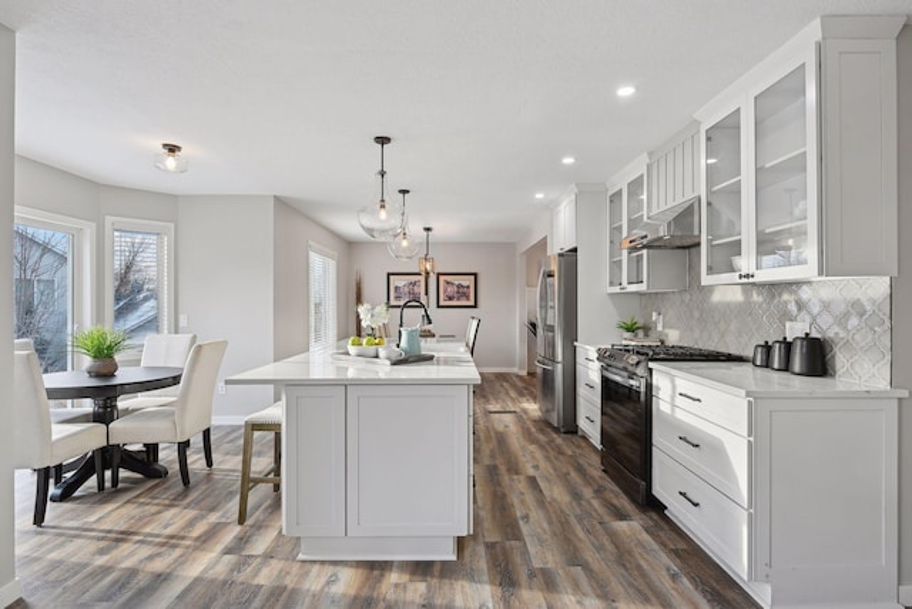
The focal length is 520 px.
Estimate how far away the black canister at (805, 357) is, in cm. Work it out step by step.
Opposite edges: (807, 332), (807, 376)
Actual size ≈ 21.0 cm
Size in pixels = 376 − 332 = 44 px
Depth = focal length × actual size / size in pixels = 520 × 21.0 / 44 = 248.2 cm
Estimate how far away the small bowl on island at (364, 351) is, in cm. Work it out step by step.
Opposite edges: (347, 351), (378, 351)
Actual size ≈ 19.5 cm
Size in pixels = 378 − 347 = 31 px
Depth = focal length × actual size / size in pixels = 520 × 19.5 / 31 = 327.1 cm
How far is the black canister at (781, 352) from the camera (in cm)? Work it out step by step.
Opposite edges: (783, 337), (780, 371)
Actual size ≈ 17.4 cm
Size in pixels = √((783 − 780)² + (371 − 337)²) = 34 px
Depth = focal length × actual size / size in pixels = 520 × 17.4 / 34 = 266.1 cm
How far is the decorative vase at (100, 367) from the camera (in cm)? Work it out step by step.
Opposite edges: (86, 368), (118, 367)
Actual size ≈ 22.3 cm
Size in pixels = √((118 − 86)² + (368 − 367)²) = 32 px
Depth = focal length × actual size / size in pixels = 520 × 22.3 / 32 = 362.4 cm
